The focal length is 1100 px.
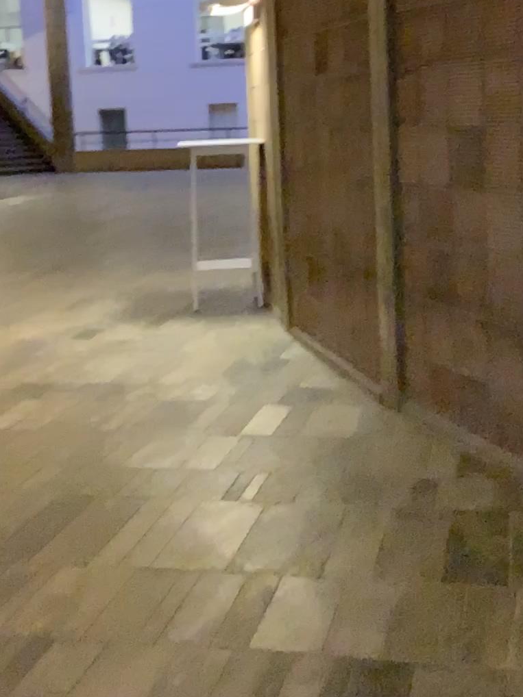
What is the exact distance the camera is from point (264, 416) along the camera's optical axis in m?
5.01

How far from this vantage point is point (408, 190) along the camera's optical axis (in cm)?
487

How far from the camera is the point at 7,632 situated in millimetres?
3155

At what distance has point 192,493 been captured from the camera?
4.12 metres

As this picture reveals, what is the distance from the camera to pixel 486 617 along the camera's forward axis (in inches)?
121

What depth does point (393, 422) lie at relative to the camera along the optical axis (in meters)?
4.88

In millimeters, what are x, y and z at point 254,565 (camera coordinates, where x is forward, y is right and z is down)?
(3490, -20, 667)

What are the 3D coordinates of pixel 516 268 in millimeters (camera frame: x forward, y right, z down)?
(4068, 956, -300)

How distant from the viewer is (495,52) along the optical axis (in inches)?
157

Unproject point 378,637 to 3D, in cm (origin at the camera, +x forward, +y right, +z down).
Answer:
(301, 31, 76)

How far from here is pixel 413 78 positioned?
15.3 ft

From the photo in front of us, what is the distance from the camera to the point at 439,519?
3.78 metres
